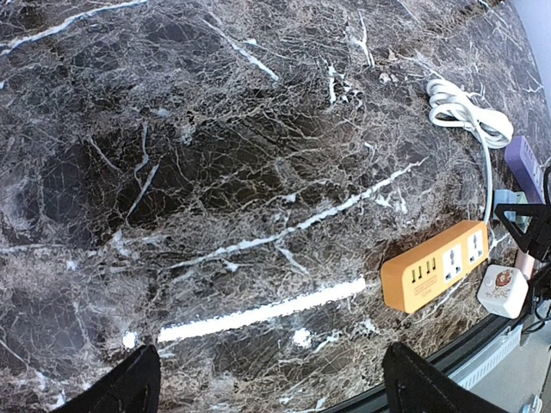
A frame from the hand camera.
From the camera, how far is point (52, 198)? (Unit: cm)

17.8 centimetres.

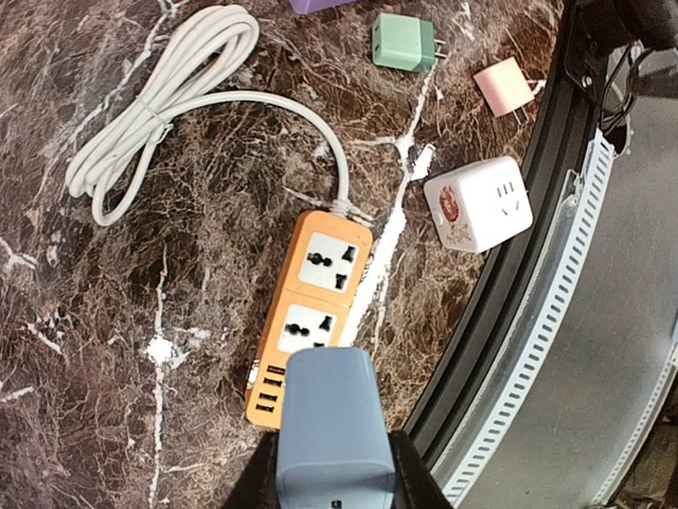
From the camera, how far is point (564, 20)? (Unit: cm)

29.8 centimetres.

